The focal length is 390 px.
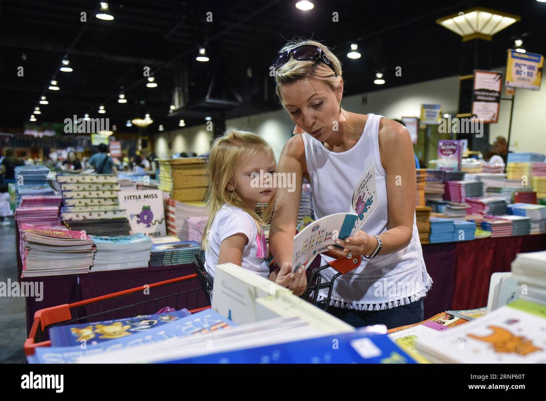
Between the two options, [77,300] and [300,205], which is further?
[300,205]

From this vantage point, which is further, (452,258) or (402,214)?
(452,258)

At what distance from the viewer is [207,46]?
9508mm

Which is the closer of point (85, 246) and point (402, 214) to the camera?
point (402, 214)

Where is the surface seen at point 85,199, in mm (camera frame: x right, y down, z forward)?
(-1467, -5, 3086)

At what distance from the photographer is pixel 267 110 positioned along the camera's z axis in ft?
44.2

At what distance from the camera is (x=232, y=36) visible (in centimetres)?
1033

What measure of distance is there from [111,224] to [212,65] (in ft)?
28.5

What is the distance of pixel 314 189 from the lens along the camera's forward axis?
157cm

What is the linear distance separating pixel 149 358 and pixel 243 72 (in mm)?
11936

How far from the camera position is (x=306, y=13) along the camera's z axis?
8273 mm

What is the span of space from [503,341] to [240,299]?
463 millimetres

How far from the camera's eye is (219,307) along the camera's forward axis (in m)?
0.82

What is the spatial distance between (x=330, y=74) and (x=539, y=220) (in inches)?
150

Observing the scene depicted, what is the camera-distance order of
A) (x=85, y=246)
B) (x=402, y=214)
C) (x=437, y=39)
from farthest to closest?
(x=437, y=39), (x=85, y=246), (x=402, y=214)

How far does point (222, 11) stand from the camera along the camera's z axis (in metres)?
8.26

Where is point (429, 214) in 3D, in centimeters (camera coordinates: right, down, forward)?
(130, 11, 329)

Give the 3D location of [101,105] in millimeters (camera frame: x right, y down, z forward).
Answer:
(-8387, -4639, 19234)

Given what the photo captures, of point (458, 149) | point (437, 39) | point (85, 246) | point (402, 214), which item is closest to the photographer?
point (402, 214)

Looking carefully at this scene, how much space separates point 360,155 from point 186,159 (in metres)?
2.32

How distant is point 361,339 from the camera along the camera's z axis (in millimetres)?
603

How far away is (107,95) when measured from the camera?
17.0 metres

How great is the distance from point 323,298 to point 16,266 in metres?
5.64
